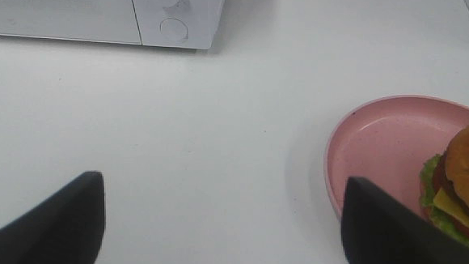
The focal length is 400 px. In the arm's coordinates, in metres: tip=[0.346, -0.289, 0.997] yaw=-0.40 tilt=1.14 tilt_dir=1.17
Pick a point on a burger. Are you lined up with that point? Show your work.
Burger: pixel (462, 189)
Where the gripper would land if lowered vertically: below the image
Gap right in the image: about 0.188 m
Gap up in the image: about 0.110 m
Image right, in the arm's axes = (cos(yaw), sin(yaw)) = (cos(-0.40), sin(-0.40)) = (0.921, -0.389)
Image up, in the arm's axes = (-sin(yaw), cos(yaw)) = (0.389, 0.921)
Move = gap right * image right + gap up * image up = 0.188 * (0.921, -0.389) + 0.110 * (0.389, 0.921) = (0.216, 0.028) m
New position = tip + move = (0.346, -0.289) + (0.216, 0.028) = (0.562, -0.261) m
Distance to move = sqrt(0.216^2 + 0.028^2) = 0.218 m
Lined up (within 0.02 m)? 0.218 >= 0.02, so no
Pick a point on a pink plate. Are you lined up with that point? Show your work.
Pink plate: pixel (373, 147)
Where the gripper would land if lowered vertically: below the image
Gap right in the image: about 0.154 m
Gap up in the image: about 0.193 m
Image right, in the arm's axes = (cos(yaw), sin(yaw)) = (cos(-0.40), sin(-0.40)) = (0.921, -0.389)
Image up, in the arm's axes = (-sin(yaw), cos(yaw)) = (0.389, 0.921)
Move = gap right * image right + gap up * image up = 0.154 * (0.921, -0.389) + 0.193 * (0.389, 0.921) = (0.217, 0.118) m
New position = tip + move = (0.346, -0.289) + (0.217, 0.118) = (0.563, -0.171) m
Distance to move = sqrt(0.217^2 + 0.118^2) = 0.247 m
Lined up (within 0.02 m)? 0.247 >= 0.02, so no
